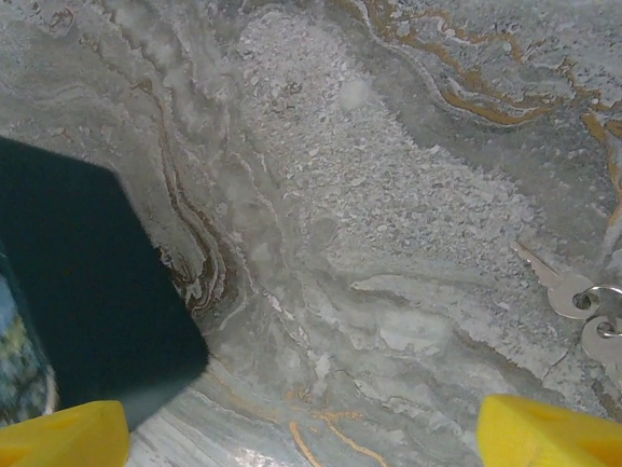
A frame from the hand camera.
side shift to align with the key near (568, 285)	Right: 8 cm.
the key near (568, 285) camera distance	13 cm.
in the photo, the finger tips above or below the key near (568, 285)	Below.
